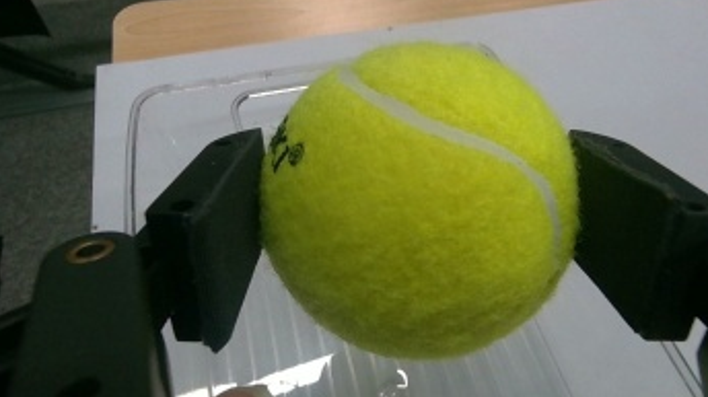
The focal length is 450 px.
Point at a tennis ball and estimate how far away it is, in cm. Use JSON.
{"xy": [418, 198], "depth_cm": 7.9}
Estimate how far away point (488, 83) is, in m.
0.09
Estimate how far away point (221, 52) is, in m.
0.31
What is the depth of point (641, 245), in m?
0.08
